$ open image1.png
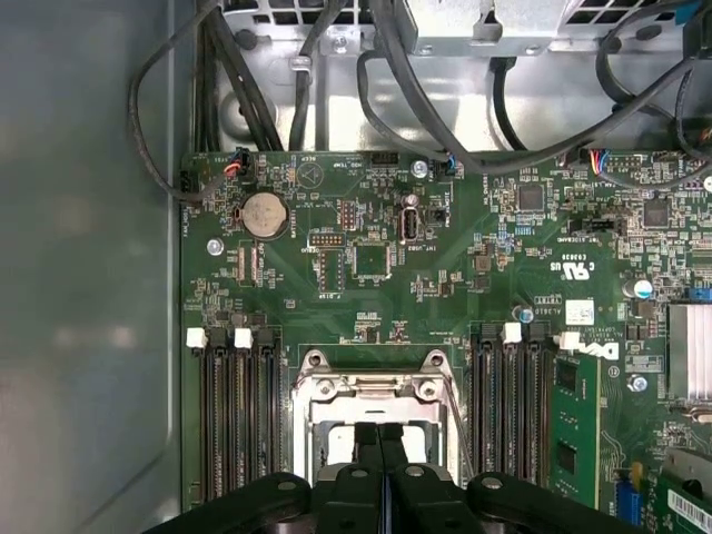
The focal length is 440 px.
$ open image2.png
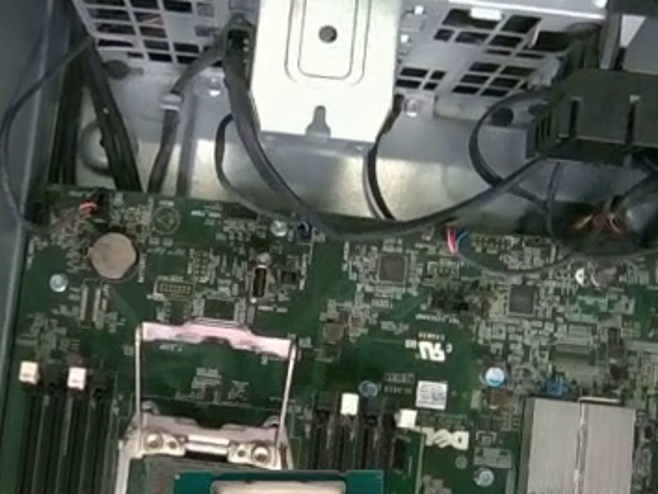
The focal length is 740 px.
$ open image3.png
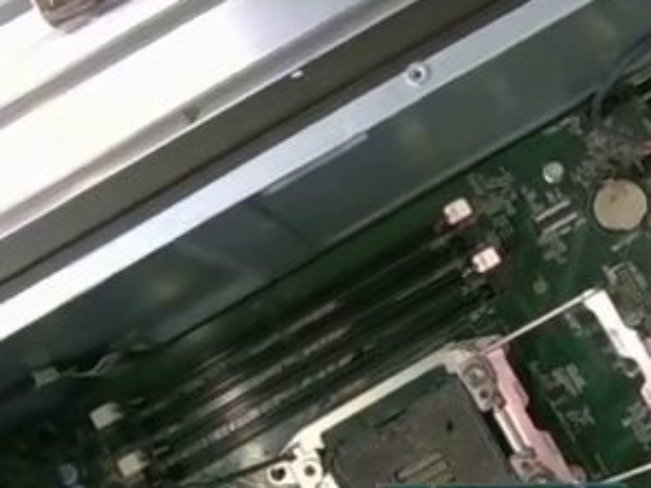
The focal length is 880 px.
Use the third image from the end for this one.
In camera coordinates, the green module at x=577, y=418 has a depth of 0.178 m.
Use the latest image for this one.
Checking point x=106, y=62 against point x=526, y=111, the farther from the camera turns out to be point x=106, y=62.
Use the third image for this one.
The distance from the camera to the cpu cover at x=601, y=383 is 0.312 m.
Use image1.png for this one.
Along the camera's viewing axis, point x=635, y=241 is 0.202 m out.
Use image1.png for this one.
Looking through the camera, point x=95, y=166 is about 0.144 m away.
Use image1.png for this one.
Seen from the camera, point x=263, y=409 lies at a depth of 0.202 m.
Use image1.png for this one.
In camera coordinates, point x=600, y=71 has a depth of 0.193 m.
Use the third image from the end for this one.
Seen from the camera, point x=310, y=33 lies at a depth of 0.208 m.
